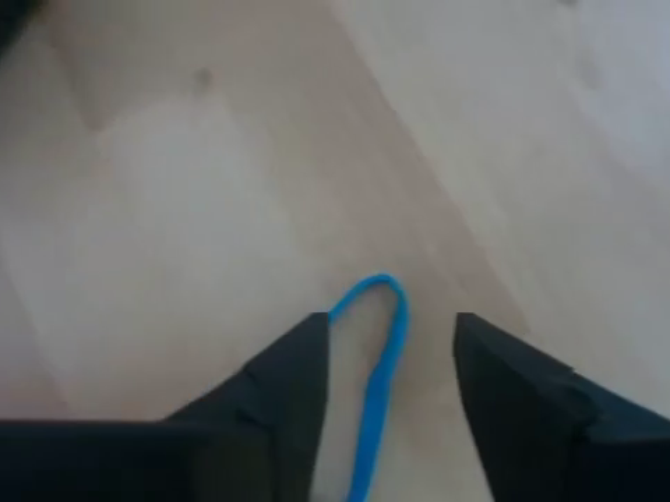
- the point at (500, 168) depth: 0.136 m
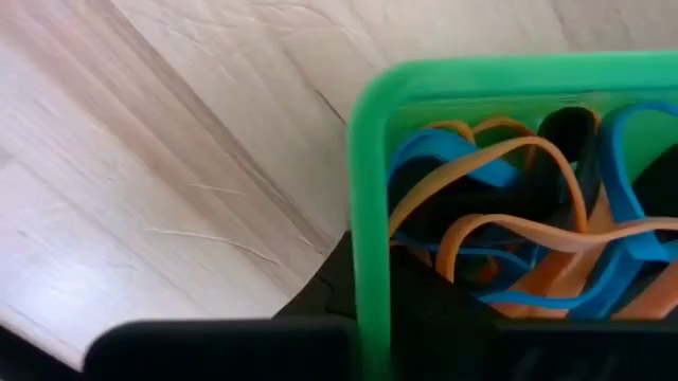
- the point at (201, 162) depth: 0.096 m
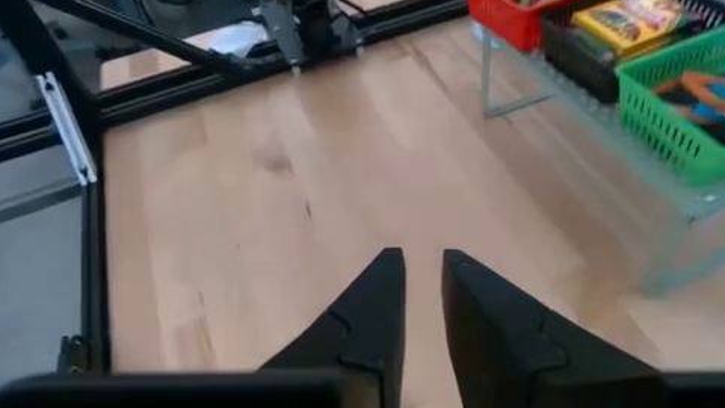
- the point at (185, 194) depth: 0.628 m
